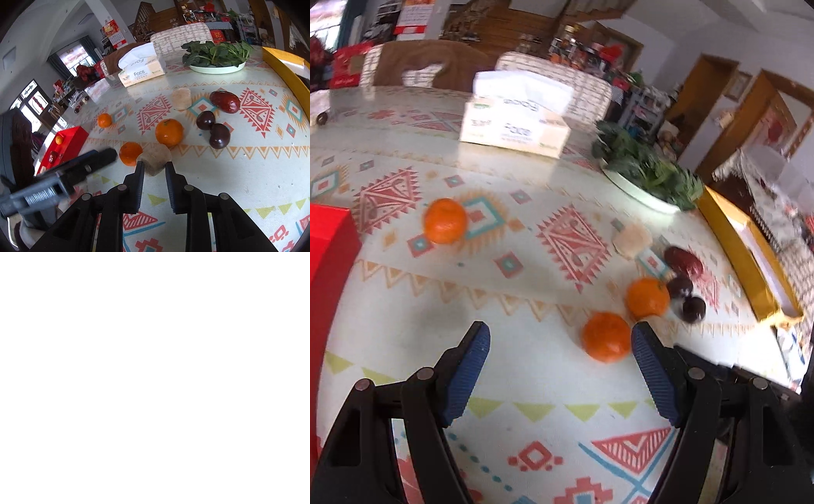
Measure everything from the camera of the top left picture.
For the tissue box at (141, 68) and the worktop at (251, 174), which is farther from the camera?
the tissue box
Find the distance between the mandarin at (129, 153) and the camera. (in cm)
14.4 centimeters
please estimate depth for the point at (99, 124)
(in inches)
9.8 inches
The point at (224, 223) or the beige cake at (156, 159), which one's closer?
the point at (224, 223)
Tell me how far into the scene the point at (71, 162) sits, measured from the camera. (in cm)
8.6 centimeters
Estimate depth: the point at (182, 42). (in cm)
58.3 centimeters
